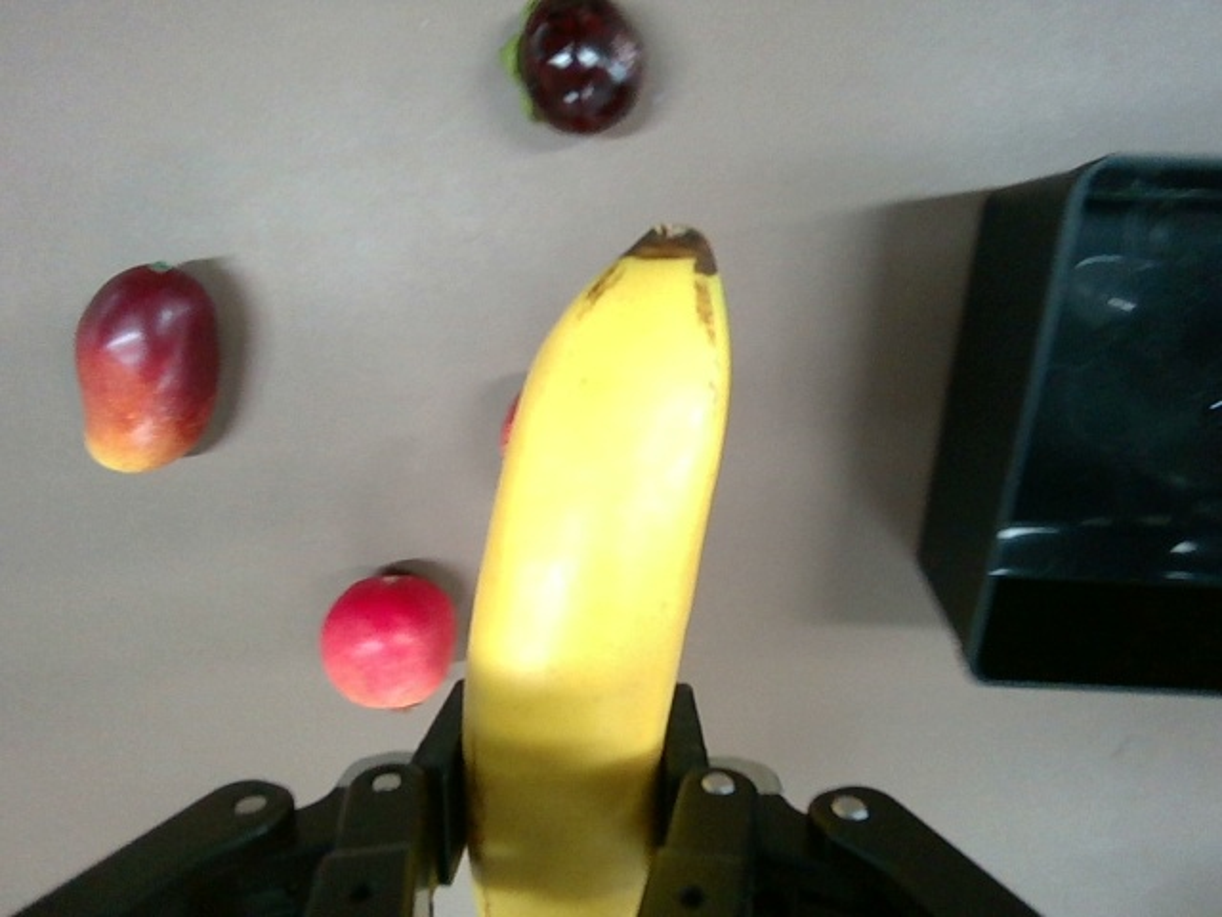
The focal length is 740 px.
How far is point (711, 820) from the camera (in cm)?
10.5
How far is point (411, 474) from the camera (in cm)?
44.7
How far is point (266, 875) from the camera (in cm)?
10.4
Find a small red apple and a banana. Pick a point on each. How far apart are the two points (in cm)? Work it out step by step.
Small red apple: pixel (388, 631), depth ≈ 41.5 cm
Banana: pixel (613, 457), depth ≈ 10.9 cm
Offset in the image plane ≈ 15.9 cm
Depth offset = 41.5 − 10.9 = 30.6 cm
Total distance = √(offset in the image plane² + depth offset²) = √(15.9² + 30.6²) = 34.5 cm
